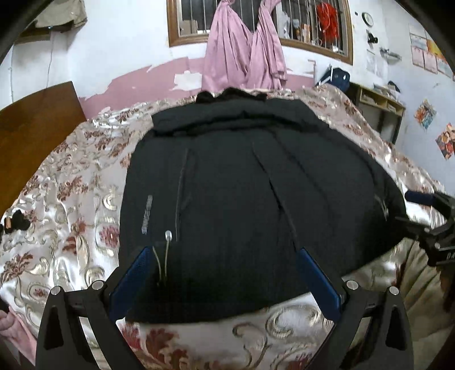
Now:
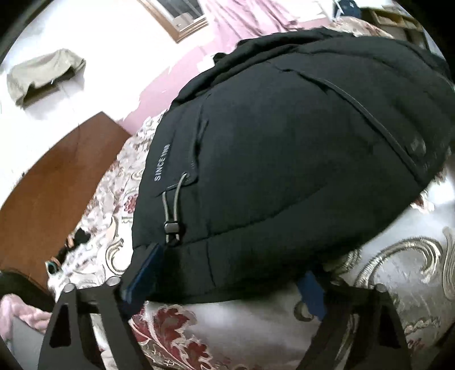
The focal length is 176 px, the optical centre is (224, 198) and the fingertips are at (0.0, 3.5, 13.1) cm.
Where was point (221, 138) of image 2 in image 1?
[201, 218]
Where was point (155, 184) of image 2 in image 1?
[142, 236]
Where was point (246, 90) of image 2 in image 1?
[227, 173]
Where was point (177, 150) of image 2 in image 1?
[160, 204]
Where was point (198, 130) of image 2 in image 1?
[182, 199]
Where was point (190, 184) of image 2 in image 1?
[173, 247]
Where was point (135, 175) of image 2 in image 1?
[106, 201]
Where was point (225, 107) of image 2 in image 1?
[207, 184]
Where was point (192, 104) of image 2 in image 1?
[174, 153]
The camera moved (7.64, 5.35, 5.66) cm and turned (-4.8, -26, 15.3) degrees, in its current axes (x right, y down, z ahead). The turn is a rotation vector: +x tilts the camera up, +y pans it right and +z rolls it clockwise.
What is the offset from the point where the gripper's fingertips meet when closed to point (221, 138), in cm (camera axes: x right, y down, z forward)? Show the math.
Same point in image 1: (201, 218)
Lens distortion: small
Corrected for the turn = (201, 218) rotated by (4.8, 26, -15.3) degrees = (287, 198)
Disparity in x = 287 - 221 = 66 px
Pixels from centre = 287 - 224 = 63 px
Depth = (focal length · move right - pixels from centre · move ahead) / disparity = (176 · 7.64 - 63 · 5.66) / 66 = (1344.64 - 356.58) / 66 = 988.06 / 66 = 15.0 cm
Right of the camera ≈ -0.2 cm
Down from the camera ≈ -5.3 cm
Offset = (right, down, depth) - fingertips = (-0.2, -5.3, 15.0) - (0.0, 3.5, 13.1) = (-0.2, -8.8, 1.9) cm
Is that point where the fingertips would close? no
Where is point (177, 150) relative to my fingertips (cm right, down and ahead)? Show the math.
Same point in image 1: (160, 204)
Lens distortion: small
Corrected for the turn = (160, 204) rotated by (4.8, 26, -15.3) degrees = (243, 195)
Disparity in x = 243 - 177 = 66 px
Pixels from centre = 243 - 224 = 19 px
Depth = (focal length · move right - pixels from centre · move ahead) / disparity = (176 · 7.64 - 19 · 5.66) / 66 = (1344.64 - 107.54) / 66 = 1237.1 / 66 = 18.7 cm
Right of the camera ≈ -5.2 cm
Down from the camera ≈ -5.4 cm
Offset = (right, down, depth) - fingertips = (-5.2, -5.4, 18.7) - (0.0, 3.5, 13.1) = (-5.2, -8.9, 5.6) cm
Is that point where the fingertips would close? no
